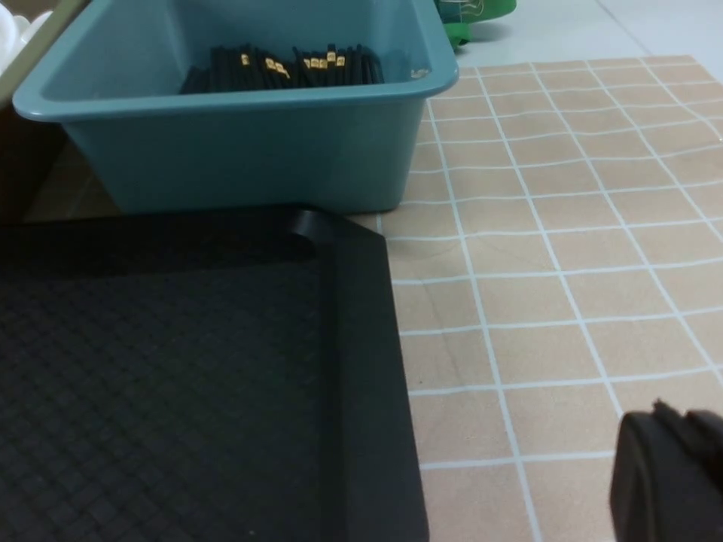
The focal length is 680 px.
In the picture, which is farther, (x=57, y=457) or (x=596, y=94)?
(x=596, y=94)

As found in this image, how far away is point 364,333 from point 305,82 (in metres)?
0.314

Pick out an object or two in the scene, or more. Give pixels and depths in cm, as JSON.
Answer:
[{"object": "brown table", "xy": [602, 263], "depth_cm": 36.8}]

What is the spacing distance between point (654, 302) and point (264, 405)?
0.656 feet

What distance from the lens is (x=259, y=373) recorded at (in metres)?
0.314

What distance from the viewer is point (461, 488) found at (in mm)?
262

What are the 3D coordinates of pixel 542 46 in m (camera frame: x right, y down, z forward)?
(0.170, -0.211, 0.634)

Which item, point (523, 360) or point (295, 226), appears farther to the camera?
point (295, 226)

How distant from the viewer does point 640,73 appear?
22.54 inches

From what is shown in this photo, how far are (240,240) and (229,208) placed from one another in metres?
0.026

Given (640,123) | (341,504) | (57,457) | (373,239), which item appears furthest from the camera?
(640,123)

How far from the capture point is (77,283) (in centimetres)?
37.8

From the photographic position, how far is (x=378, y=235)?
0.348 metres

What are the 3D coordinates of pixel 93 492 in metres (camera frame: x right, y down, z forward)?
(-0.102, 0.085, 0.270)

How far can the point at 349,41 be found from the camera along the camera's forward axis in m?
0.602

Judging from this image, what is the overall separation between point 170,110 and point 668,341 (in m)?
0.265

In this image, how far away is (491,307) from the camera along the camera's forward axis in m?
0.345

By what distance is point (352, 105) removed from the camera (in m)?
0.344
